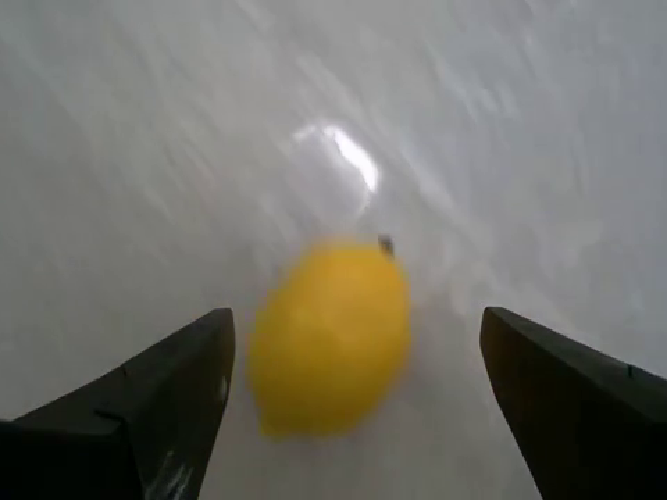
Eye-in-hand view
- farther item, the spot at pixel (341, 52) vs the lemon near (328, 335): The spot at pixel (341, 52).
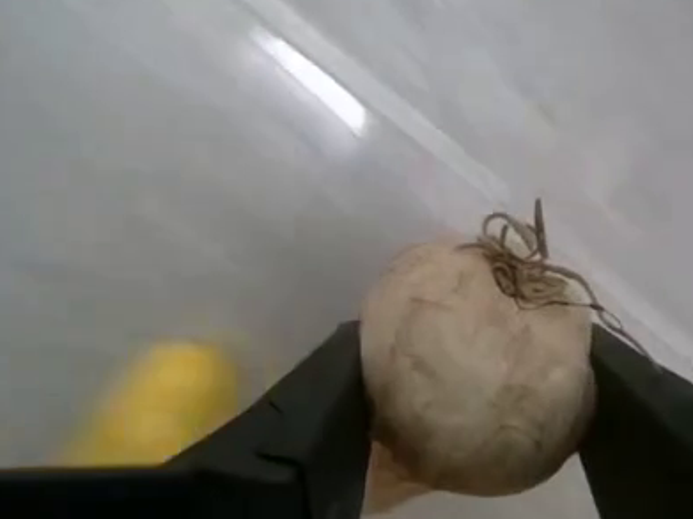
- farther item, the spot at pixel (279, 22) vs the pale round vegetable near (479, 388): The spot at pixel (279, 22).
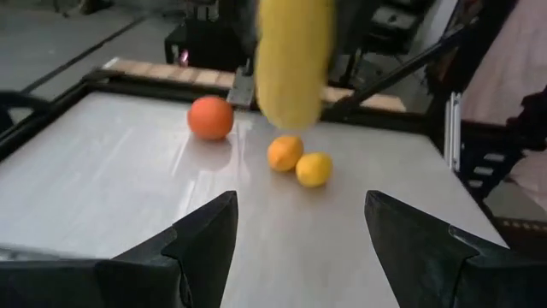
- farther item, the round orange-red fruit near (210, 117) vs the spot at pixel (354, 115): The spot at pixel (354, 115).
